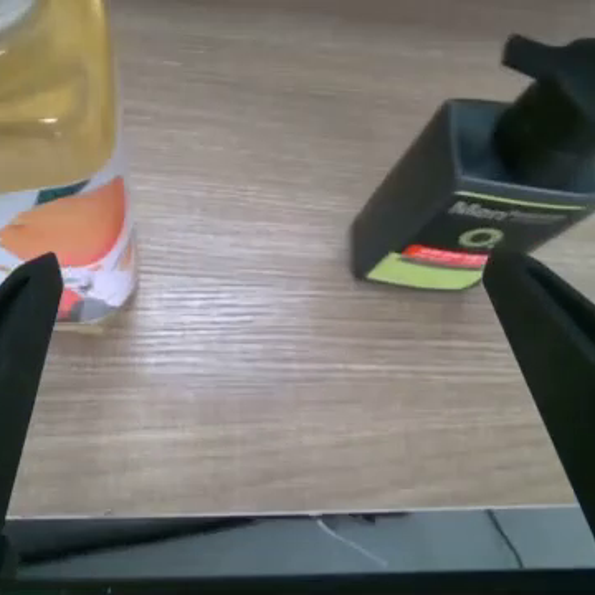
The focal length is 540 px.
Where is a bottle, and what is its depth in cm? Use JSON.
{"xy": [491, 184], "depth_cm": 18.9}
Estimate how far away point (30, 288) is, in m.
0.10
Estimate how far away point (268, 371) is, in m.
0.27
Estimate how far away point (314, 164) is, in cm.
30.6
